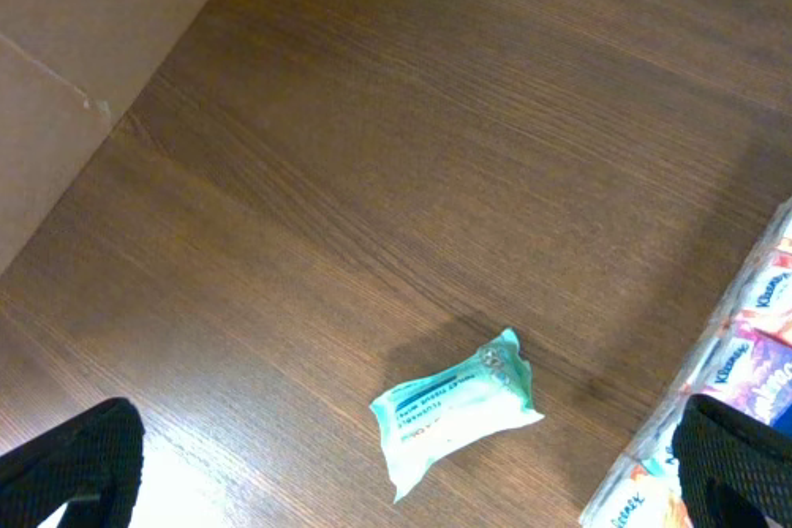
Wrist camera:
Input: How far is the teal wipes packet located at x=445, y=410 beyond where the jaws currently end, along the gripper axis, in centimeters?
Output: roughly 18.5 centimeters
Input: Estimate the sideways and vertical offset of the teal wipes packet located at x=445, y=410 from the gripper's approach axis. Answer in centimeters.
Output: 1.0 centimeters right, 17.4 centimeters down
